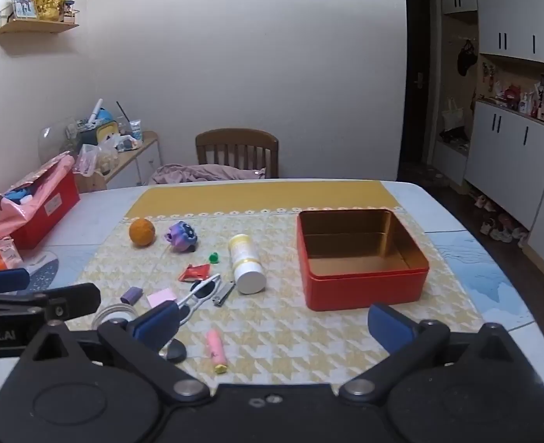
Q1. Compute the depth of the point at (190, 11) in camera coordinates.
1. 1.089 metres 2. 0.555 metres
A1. 1

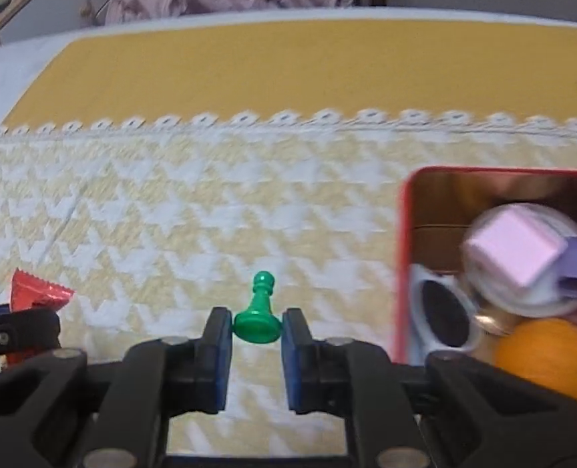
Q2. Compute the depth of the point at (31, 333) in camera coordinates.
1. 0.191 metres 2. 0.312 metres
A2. 1

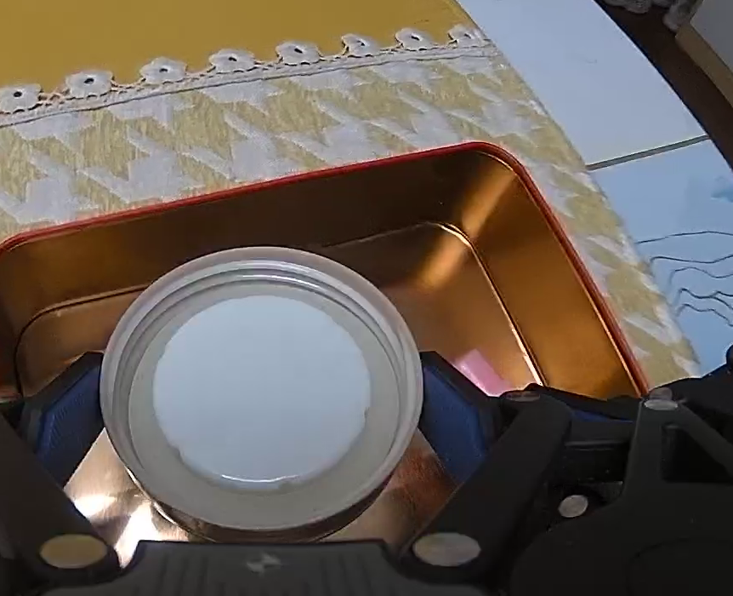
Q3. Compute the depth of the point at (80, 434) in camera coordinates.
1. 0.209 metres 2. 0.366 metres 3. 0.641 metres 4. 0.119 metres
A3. 4

